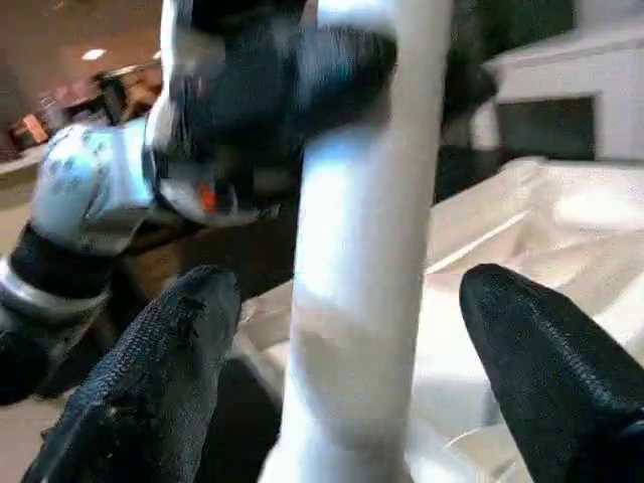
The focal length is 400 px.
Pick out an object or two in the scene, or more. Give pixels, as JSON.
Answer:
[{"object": "leg", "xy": [362, 252]}]

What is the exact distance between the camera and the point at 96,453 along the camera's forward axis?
51 mm
